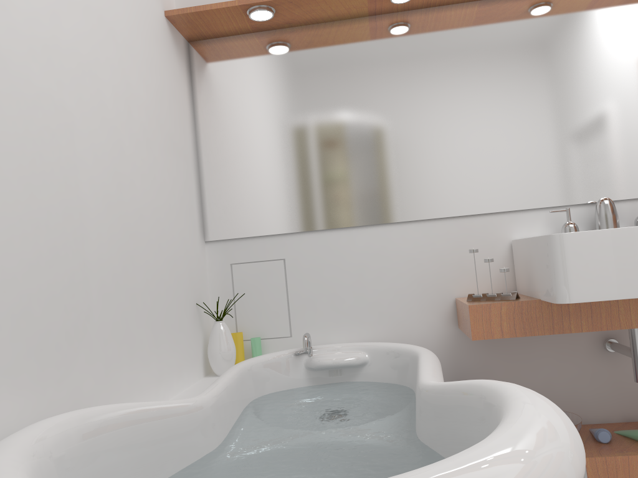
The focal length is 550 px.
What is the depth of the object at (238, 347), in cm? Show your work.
Edges: (237, 332), (240, 362)
Physical span ≈ 12.6 cm
Apparent span = √((240 − 237)² + (362 − 332)²) = 30 px
Depth = focal length × physical span ÷ apparent span = 550 × 12.6 ÷ 30 = 231.0 cm
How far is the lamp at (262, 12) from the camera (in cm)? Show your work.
Edges: (247, 12), (274, 12)
Physical span ≈ 11.1 cm
Apparent span = 274 − 247 = 27 px
Depth = focal length × physical span ÷ apparent span = 550 × 11.1 ÷ 27 = 226.1 cm
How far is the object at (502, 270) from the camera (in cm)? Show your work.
Edges: (476, 248), (476, 301)
Physical span ≈ 19.4 cm
Apparent span = 301 − 248 = 53 px
Depth = focal length × physical span ÷ apparent span = 550 × 19.4 ÷ 53 = 201.3 cm
